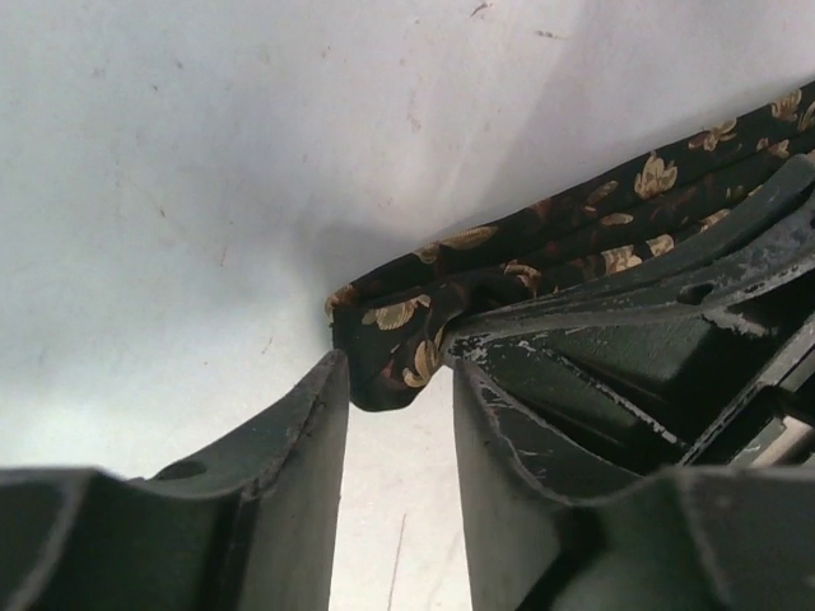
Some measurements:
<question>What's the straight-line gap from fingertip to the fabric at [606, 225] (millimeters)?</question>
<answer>The fingertips are 134 millimeters from the fabric at [606, 225].</answer>
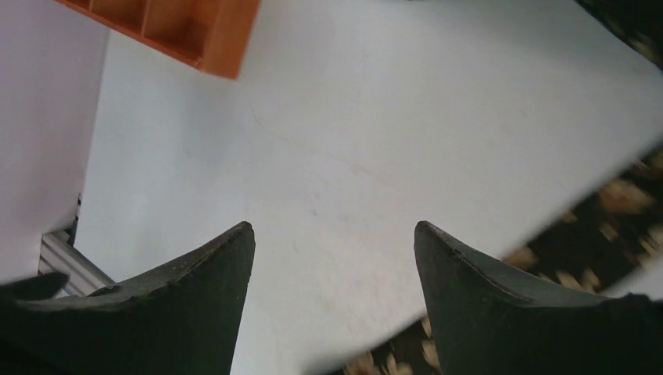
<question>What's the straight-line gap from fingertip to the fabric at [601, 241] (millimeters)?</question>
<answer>The fingertips are 199 millimeters from the fabric at [601, 241].</answer>
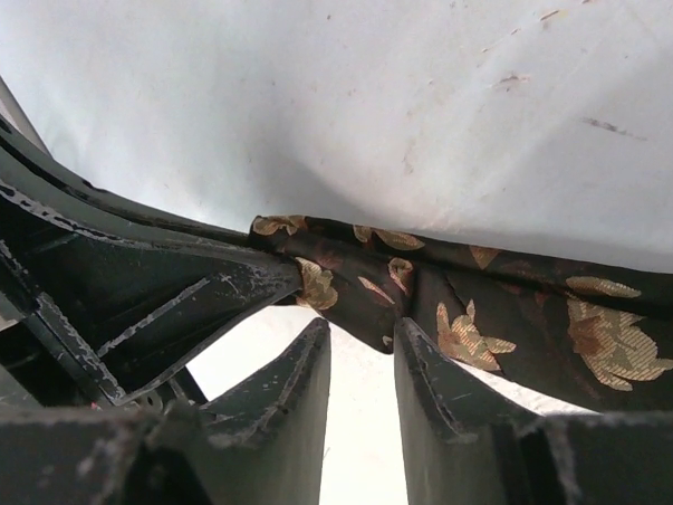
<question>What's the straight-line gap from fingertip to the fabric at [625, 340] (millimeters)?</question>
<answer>The fingertips are 78 millimeters from the fabric at [625, 340].</answer>
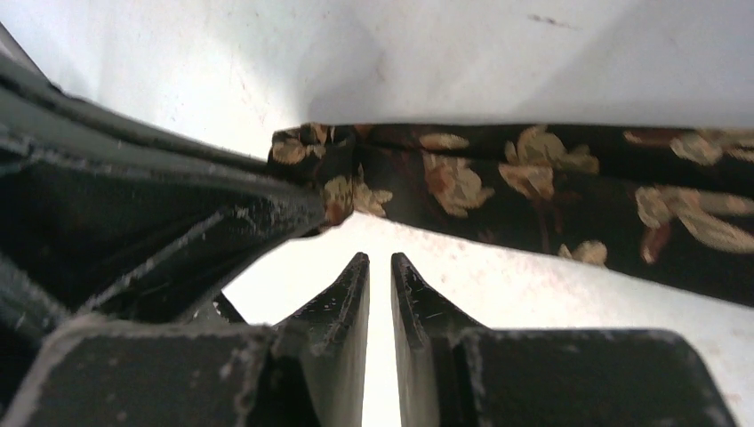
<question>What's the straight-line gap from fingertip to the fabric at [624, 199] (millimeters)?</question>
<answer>The fingertips are 86 millimeters from the fabric at [624, 199].</answer>
